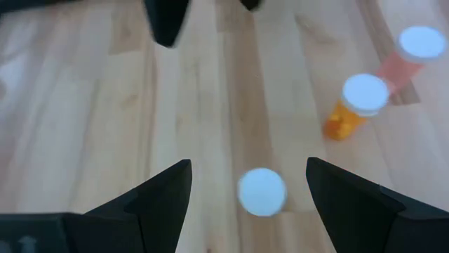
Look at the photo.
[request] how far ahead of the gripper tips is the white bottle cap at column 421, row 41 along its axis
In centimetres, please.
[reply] That'd be 6.1 centimetres.
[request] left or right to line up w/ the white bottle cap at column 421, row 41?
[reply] It's right for the white bottle cap at column 421, row 41.
